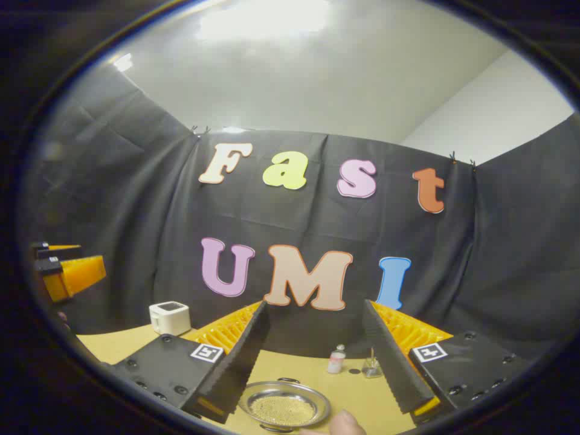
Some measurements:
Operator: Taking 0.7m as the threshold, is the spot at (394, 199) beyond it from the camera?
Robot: Yes
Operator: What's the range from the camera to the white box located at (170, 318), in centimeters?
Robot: 61.0cm
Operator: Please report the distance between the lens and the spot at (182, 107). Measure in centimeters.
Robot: 182.9cm
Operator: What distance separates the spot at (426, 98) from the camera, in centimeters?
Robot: 161.7cm
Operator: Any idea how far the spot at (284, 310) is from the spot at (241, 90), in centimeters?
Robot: 245.2cm
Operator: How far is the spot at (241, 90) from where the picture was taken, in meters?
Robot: 1.776m
